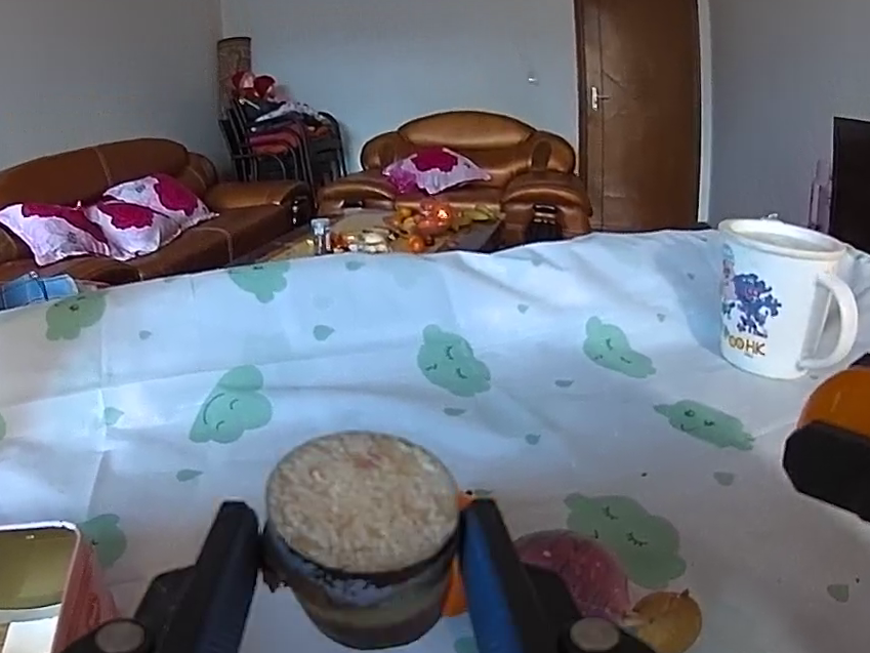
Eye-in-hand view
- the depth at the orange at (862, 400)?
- About 119 mm
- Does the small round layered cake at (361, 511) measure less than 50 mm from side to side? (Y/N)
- Y
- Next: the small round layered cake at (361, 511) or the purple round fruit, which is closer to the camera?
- The small round layered cake
